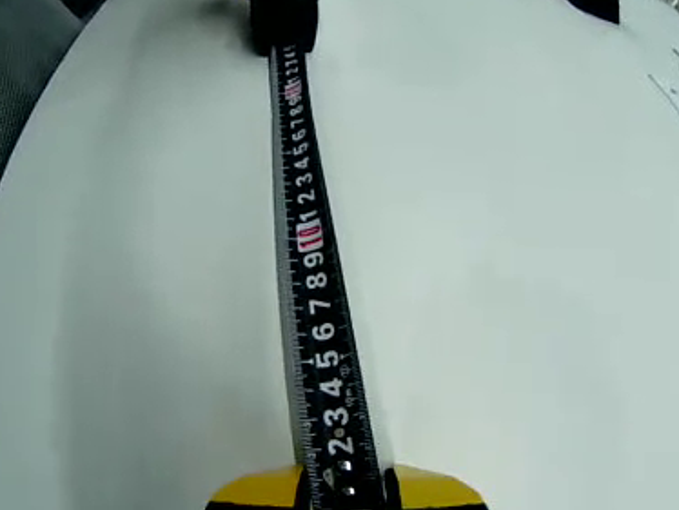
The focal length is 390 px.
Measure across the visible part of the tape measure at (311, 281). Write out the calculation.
Real span ≈ 2.5 cm
Edge pixels: (278, 288), (342, 276)
Apparent span = √((342 - 278)² + (288 - 276)²) = 65 px
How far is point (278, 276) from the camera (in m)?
0.153
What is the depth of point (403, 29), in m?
0.238
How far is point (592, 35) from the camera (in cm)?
27.4
